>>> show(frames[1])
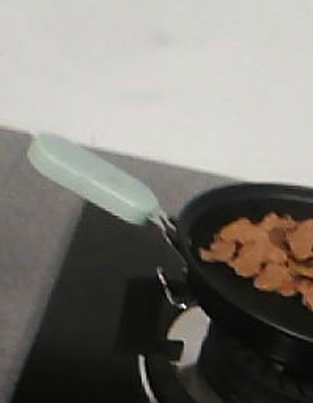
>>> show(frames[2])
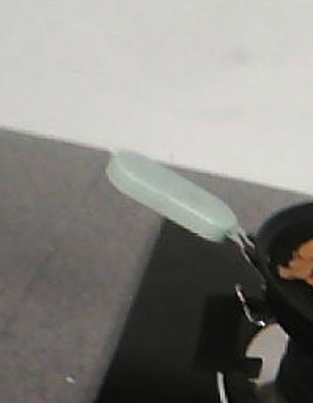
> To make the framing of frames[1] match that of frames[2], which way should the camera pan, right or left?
Left.
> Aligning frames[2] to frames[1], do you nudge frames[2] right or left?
Left.
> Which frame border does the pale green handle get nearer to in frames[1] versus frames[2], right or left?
Left.
